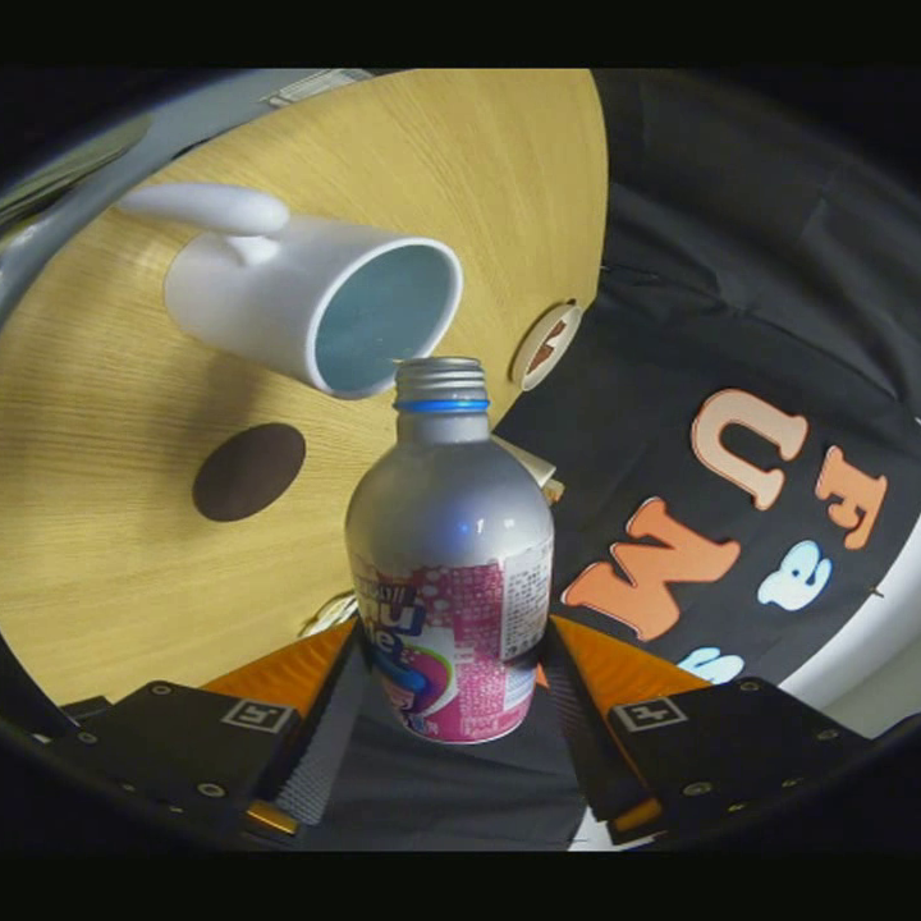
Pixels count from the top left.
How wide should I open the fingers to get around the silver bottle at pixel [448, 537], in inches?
2.4
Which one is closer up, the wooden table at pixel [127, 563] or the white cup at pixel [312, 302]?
white cup
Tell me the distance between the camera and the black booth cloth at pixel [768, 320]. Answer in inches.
27.9
